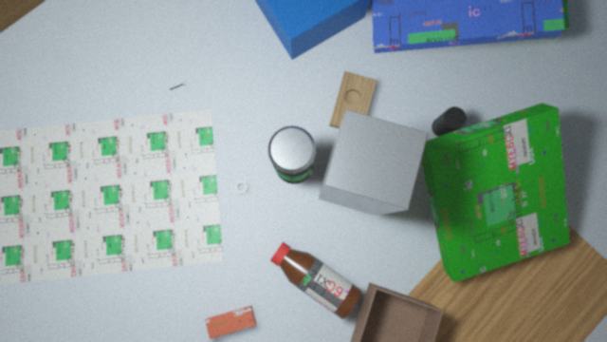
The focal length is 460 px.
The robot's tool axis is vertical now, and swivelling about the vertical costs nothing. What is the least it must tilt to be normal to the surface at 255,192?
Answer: 0°
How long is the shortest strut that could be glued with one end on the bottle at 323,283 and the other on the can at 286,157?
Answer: 7.7 cm
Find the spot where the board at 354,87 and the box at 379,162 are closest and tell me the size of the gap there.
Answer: 2.6 cm
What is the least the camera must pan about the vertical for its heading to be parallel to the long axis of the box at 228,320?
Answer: 75°
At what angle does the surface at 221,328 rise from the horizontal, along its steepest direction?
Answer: 0°
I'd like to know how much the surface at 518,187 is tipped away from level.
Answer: 28°
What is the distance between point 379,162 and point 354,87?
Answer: 22.7 cm
